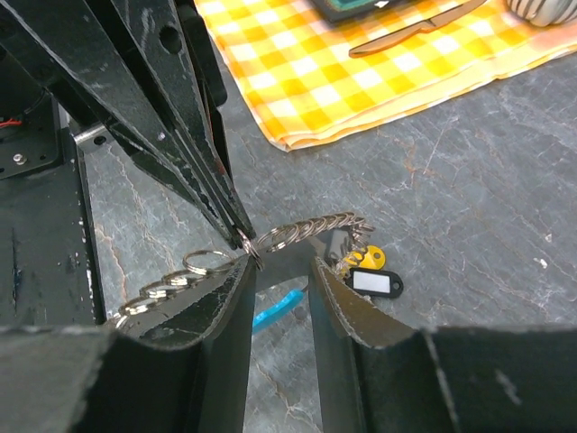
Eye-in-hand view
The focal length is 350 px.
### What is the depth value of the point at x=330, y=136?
The depth is 34.7cm.

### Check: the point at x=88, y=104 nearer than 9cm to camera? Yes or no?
No.

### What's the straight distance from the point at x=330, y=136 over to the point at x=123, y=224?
About 21.2cm apart.

